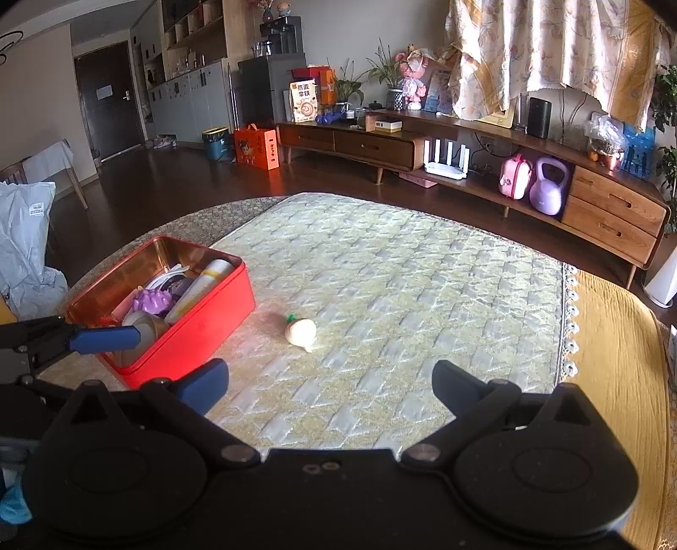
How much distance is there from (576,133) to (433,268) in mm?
1549

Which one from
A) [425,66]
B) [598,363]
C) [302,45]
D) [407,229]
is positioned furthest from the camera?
[302,45]

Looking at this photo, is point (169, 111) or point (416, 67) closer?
point (416, 67)

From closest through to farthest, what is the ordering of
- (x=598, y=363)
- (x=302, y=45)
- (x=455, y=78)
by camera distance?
1. (x=598, y=363)
2. (x=455, y=78)
3. (x=302, y=45)

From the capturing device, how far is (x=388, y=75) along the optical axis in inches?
60.61

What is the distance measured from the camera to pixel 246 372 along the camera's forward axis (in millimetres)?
297

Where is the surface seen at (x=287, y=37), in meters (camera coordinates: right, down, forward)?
(-0.356, -2.022, 1.922)

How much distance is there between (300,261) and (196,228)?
0.258 metres

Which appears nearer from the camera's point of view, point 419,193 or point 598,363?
point 598,363

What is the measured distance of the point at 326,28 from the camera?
68.49 inches

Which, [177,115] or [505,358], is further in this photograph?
[177,115]

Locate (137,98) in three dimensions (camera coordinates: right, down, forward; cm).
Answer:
(-324.9, -317.6, 380.4)

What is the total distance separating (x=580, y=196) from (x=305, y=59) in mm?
2166

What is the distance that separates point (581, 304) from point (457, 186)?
1.338 metres

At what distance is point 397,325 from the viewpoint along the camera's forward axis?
0.336 m

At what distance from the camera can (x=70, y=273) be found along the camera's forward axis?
1430mm

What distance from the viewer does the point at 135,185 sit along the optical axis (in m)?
2.507

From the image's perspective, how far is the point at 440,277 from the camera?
39.3 cm

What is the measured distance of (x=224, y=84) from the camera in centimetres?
231.3

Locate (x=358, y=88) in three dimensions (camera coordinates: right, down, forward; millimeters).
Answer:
(182, -1406, 1886)

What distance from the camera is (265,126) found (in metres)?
2.218

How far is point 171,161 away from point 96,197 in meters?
0.942

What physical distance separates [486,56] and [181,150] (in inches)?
138.09
